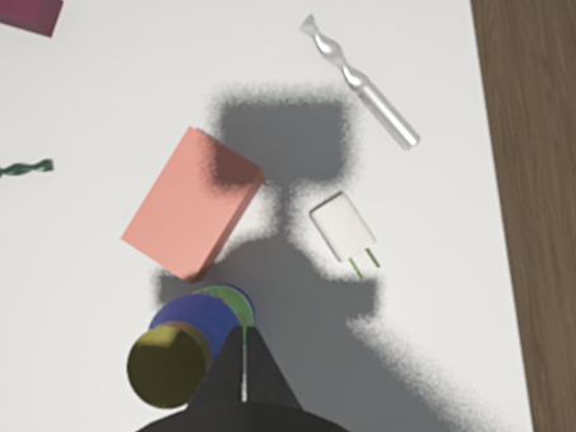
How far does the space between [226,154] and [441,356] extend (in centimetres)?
19.1

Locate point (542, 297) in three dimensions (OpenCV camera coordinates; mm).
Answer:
(654, 215, 1099)

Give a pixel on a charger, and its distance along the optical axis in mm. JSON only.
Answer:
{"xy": [344, 230], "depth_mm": 254}

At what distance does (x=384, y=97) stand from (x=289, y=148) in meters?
0.07

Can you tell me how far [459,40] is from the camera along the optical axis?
0.29 meters

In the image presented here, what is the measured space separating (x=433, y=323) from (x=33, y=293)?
11.08 inches

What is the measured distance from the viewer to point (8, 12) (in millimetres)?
270

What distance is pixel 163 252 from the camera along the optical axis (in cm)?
23.6

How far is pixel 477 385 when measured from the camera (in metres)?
0.27

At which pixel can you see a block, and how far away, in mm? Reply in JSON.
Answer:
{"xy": [194, 205], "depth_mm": 240}

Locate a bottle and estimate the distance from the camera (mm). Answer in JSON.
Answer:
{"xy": [182, 347], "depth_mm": 138}

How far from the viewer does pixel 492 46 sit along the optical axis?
1.17m

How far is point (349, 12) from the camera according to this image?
0.957ft

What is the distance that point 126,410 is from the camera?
260mm

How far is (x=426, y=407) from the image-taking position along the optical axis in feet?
0.86

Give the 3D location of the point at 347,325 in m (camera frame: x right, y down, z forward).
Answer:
(0.039, 0.074, 0.268)
